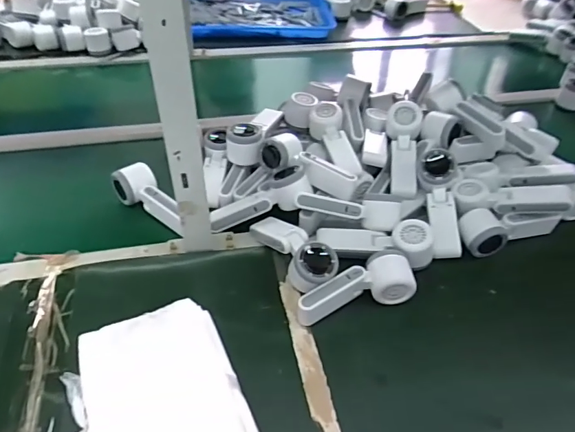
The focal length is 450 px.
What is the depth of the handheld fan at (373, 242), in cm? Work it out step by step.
Endpoints: (316, 240), (433, 240)
True size ≈ 17.1 cm
Size in pixels = 433 - 316 = 117 px
Depth = focal length · true size / size in pixels = 450 · 17.1 / 117 = 65.8 cm
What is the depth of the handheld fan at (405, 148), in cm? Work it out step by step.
Endpoints: (406, 100), (399, 196)
True size ≈ 15.9 cm
Size in pixels = √((406 - 399)² + (196 - 100)²) = 96 px
Depth = focal length · true size / size in pixels = 450 · 15.9 / 96 = 74.5 cm
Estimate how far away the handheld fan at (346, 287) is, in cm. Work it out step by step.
Endpoints: (297, 303), (413, 274)
True size ≈ 15.9 cm
Size in pixels = √((413 - 297)² + (303 - 274)²) = 120 px
Depth = focal length · true size / size in pixels = 450 · 15.9 / 120 = 59.6 cm
